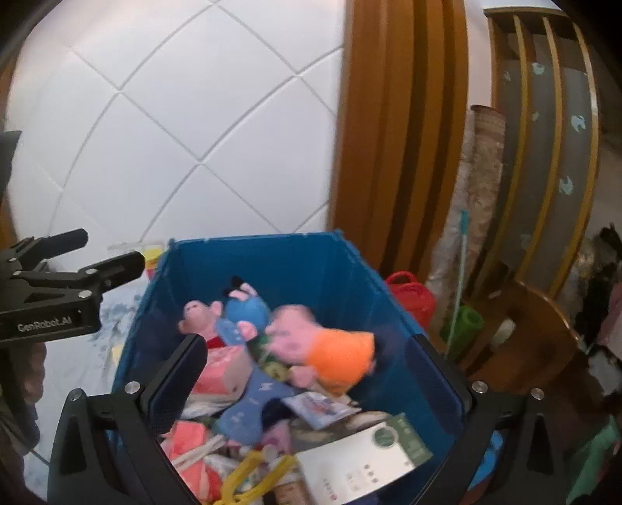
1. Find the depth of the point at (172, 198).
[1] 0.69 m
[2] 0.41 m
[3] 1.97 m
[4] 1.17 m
[1] 0.69 m
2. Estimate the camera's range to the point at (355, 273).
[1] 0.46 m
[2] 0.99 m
[1] 0.46 m
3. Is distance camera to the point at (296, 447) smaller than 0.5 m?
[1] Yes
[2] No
[1] Yes
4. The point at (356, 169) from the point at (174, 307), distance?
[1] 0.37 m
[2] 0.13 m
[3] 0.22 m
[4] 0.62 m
[4] 0.62 m
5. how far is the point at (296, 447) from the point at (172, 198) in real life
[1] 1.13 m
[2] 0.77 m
[2] 0.77 m
